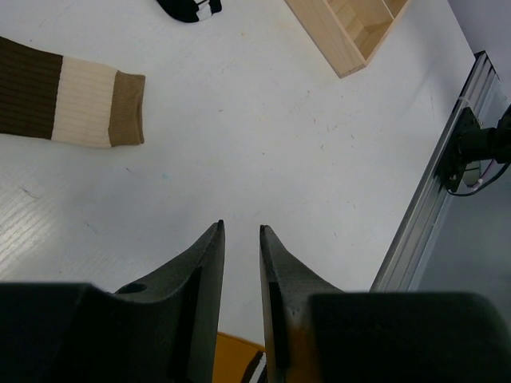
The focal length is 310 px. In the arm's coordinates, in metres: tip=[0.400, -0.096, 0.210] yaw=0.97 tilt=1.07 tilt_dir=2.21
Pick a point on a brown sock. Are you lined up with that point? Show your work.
Brown sock: pixel (57, 97)
Where the gripper would land, going straight down: (151, 226)
Gap right in the image ≈ -0.089 m
Gap up in the image ≈ 0.114 m
Image right, in the arm's axes = (cos(yaw), sin(yaw)) = (cos(0.97), sin(0.97)) = (0.565, 0.825)
Image up, in the arm's axes = (-sin(yaw), cos(yaw)) = (-0.825, 0.565)
Move = gap right * image right + gap up * image up = -0.089 * (0.565, 0.825) + 0.114 * (-0.825, 0.565) = (-0.144, -0.009) m
Goal = tip + move = (0.400, -0.096) + (-0.144, -0.009) = (0.256, -0.105) m
Distance to move = sqrt((-0.144)^2 + (-0.009)^2) = 0.144 m
Lined up (within 0.02 m)? 0.144 >= 0.02, so no
